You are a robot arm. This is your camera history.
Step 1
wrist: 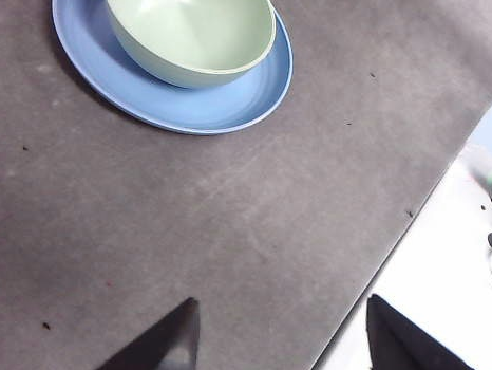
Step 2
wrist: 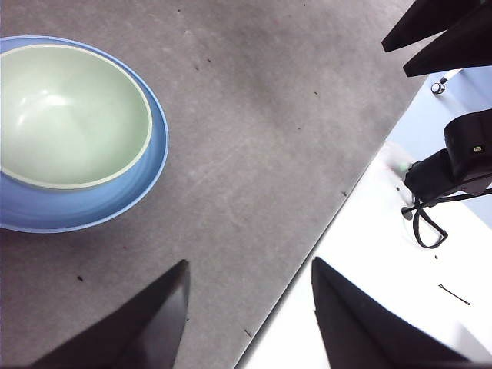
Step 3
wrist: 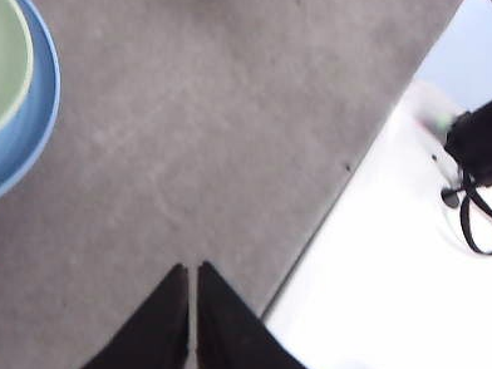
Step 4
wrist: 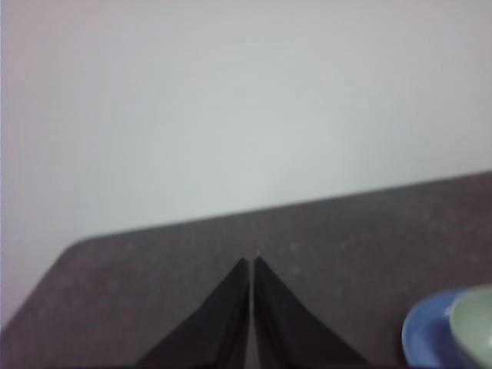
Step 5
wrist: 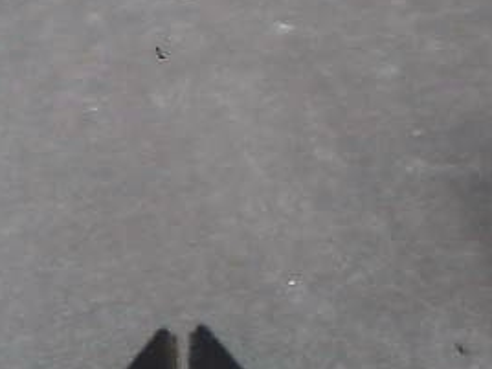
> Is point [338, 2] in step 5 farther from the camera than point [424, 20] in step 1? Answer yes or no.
No.
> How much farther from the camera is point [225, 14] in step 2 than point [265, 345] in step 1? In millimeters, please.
157
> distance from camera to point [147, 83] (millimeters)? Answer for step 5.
439
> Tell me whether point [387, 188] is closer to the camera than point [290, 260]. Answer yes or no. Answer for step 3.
No.
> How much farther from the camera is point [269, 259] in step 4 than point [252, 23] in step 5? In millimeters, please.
79
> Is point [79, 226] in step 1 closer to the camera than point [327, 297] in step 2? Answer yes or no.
No.
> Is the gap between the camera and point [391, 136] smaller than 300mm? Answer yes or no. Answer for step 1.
No.
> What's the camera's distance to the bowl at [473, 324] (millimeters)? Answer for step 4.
336
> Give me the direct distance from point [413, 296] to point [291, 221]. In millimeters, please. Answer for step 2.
185
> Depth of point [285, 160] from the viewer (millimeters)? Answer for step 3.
444
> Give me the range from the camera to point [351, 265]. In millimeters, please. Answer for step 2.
418
